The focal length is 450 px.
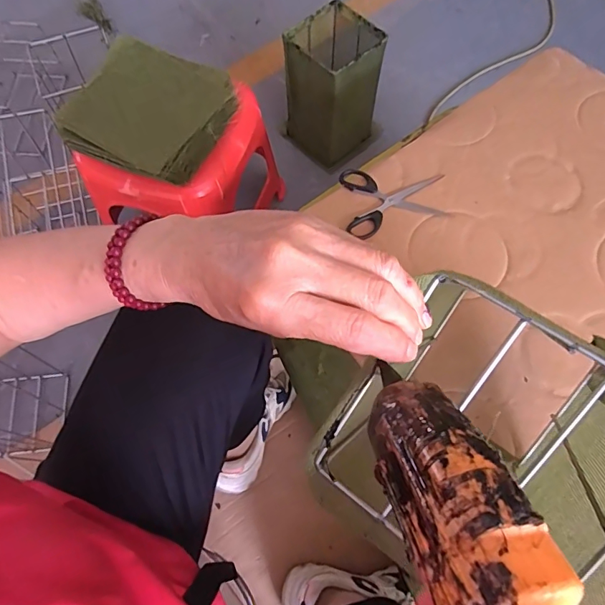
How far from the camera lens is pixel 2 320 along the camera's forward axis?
1.062 feet

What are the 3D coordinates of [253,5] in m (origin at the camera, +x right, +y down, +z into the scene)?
(-0.135, -0.817, 1.274)

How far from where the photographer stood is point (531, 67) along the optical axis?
0.681 metres

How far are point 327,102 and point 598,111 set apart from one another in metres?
0.489

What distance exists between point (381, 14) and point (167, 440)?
1250mm

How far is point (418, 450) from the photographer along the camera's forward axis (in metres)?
0.178

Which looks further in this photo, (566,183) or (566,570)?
(566,183)

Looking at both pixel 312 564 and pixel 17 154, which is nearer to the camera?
pixel 312 564

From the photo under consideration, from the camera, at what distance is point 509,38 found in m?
1.231

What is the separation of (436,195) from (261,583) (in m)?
0.647

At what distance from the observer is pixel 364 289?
201 mm

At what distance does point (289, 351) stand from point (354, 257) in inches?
17.14

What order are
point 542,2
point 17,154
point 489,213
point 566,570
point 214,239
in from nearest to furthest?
point 566,570, point 214,239, point 489,213, point 17,154, point 542,2

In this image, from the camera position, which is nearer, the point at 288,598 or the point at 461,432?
the point at 461,432

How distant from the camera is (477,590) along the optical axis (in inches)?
5.37

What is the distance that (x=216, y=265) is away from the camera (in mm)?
224

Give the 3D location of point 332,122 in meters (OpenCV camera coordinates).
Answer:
(0.065, -0.382, 0.975)

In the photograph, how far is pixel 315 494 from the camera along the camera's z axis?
740mm

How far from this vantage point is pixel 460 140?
62.4cm

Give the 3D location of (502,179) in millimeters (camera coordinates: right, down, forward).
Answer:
(262, -160, 598)

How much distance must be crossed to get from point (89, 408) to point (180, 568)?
174 mm

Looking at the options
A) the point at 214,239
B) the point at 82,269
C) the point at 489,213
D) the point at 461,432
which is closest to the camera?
the point at 461,432

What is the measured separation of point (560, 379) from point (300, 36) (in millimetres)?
762
